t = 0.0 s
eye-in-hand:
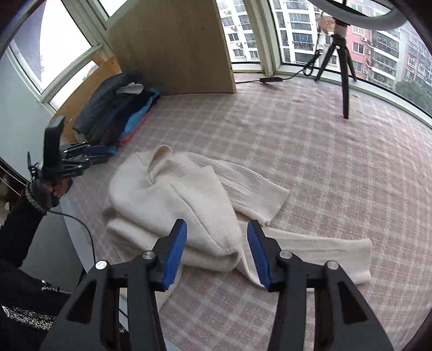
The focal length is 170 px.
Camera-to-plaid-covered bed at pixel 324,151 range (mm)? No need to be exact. 248 millimeters, roughly.
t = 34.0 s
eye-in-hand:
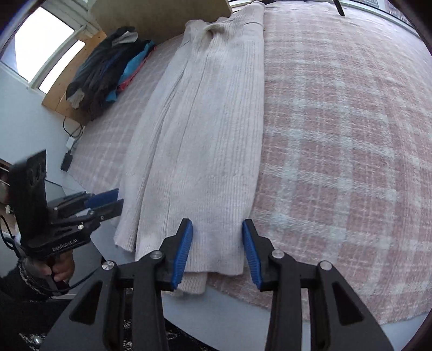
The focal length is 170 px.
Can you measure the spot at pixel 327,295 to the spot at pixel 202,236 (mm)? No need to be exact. That's roughly 103 millimeters.
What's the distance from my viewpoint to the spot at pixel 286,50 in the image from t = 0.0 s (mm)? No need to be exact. Close to 346 millimeters.
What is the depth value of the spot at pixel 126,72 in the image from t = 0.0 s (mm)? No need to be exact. It's 419 millimeters away.
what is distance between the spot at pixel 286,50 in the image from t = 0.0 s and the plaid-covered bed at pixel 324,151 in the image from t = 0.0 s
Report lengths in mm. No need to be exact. Looks like 355 millimeters.
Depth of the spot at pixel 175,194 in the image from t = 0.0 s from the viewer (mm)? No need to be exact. Estimated at 213 millimeters.
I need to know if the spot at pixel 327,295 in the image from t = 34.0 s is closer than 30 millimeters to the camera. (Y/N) N.
